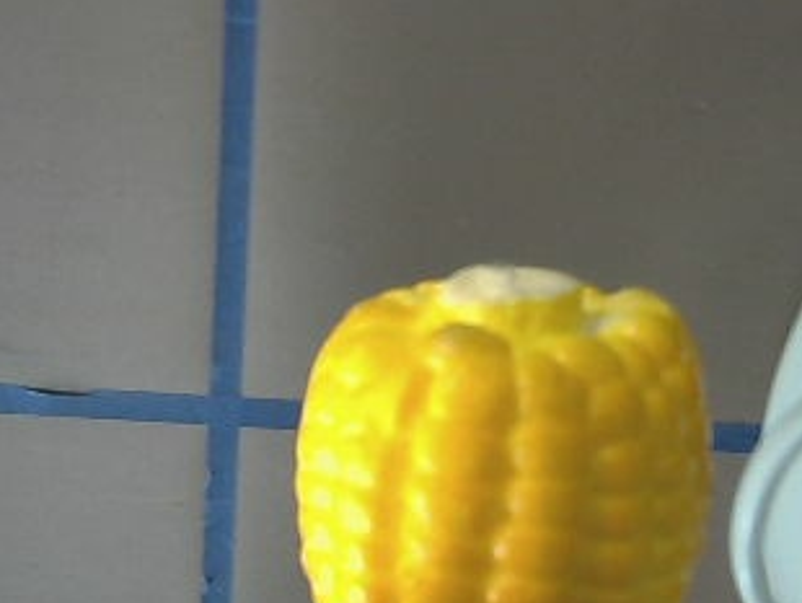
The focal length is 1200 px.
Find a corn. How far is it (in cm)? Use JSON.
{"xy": [508, 469], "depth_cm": 11.9}
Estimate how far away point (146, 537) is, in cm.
38.0
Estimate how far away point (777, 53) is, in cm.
34.5
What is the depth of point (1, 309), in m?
0.365
